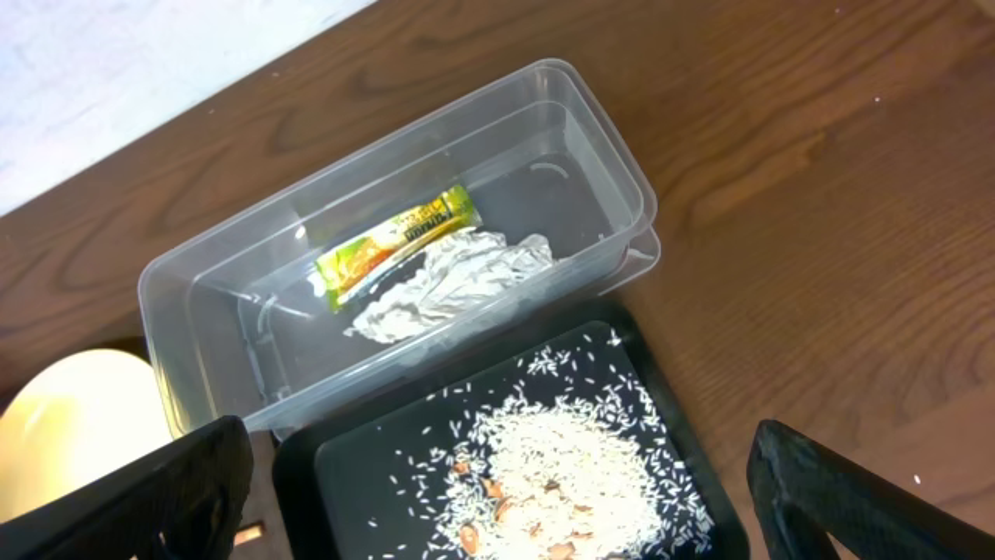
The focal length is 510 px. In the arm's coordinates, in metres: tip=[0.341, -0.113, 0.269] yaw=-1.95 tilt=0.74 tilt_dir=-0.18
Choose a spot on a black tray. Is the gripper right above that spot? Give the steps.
Black tray: pixel (339, 459)
Where the gripper would land: (566, 440)
Error right in the image ≈ -0.170 m
Error up in the image ≈ -0.015 m
Image right, in the arm's axes = (cos(yaw), sin(yaw)) = (cos(-1.95), sin(-1.95)) = (-0.370, -0.929)
Image up, in the arm's axes = (-sin(yaw), cos(yaw)) = (0.929, -0.370)
Move = error right × image right + error up × image up = -0.170 × (-0.370, -0.929) + (-0.015) × (0.929, -0.370) = (0.049, 0.163) m
Goal = tip + move = (0.341, -0.113) + (0.049, 0.163) = (0.390, 0.050) m
Length of the move = √(0.049² + 0.163²) = 0.170 m
Lined up (within 0.02 m)? 0.170 ≥ 0.02, so no
